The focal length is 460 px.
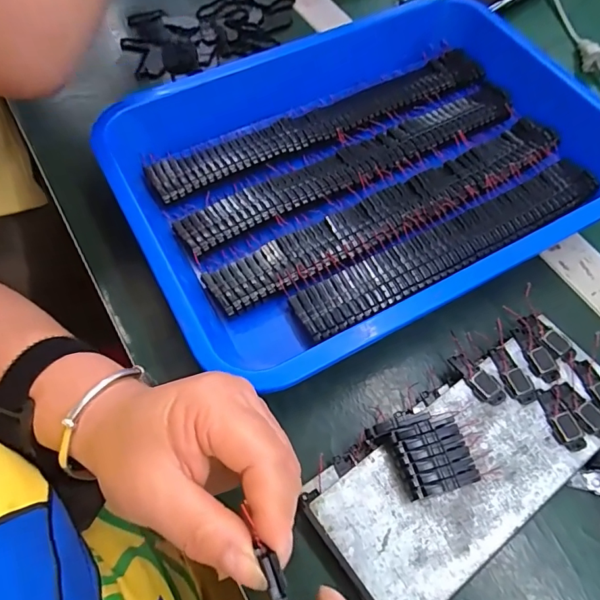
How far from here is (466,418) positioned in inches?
10.54

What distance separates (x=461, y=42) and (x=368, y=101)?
12.3 centimetres

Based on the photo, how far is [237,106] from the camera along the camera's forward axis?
1.317ft

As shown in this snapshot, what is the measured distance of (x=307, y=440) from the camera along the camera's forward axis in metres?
0.281

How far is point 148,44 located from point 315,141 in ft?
0.721

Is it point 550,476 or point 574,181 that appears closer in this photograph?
point 550,476

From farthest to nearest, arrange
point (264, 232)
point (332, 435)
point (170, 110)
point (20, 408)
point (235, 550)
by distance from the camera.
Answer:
point (170, 110)
point (264, 232)
point (332, 435)
point (20, 408)
point (235, 550)

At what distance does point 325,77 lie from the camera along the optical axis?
0.424 metres

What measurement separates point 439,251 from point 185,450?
22.6 centimetres

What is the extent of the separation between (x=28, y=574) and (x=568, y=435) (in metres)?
0.282

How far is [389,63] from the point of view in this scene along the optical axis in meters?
0.440

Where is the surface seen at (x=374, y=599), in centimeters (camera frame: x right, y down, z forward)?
(3.8, 15.3, 22.5)

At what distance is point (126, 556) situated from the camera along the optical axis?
10.01 inches

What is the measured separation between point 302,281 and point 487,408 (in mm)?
145

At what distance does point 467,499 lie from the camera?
24.7cm

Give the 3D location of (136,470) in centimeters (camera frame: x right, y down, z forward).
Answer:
(-6.4, 6.8, 18.0)

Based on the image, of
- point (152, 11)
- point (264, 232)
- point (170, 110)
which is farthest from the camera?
point (152, 11)

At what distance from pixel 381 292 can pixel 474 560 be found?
0.548 feet

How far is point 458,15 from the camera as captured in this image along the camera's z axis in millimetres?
426

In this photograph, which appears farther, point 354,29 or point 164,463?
point 354,29

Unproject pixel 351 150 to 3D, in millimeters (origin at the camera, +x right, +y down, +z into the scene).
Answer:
(43, -121, 380)

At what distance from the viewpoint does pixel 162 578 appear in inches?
10.15

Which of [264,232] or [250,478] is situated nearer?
[250,478]
